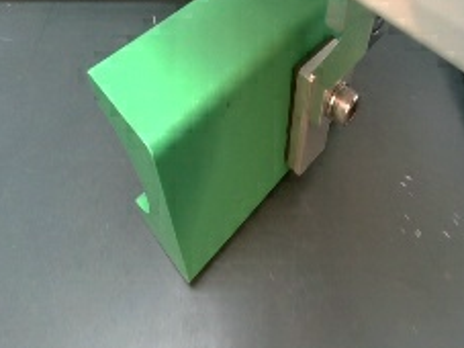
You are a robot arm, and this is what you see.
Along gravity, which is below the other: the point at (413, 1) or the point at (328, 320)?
It's the point at (328, 320).
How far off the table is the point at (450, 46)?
It's 3.3 in up.
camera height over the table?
It's 4.8 in up.
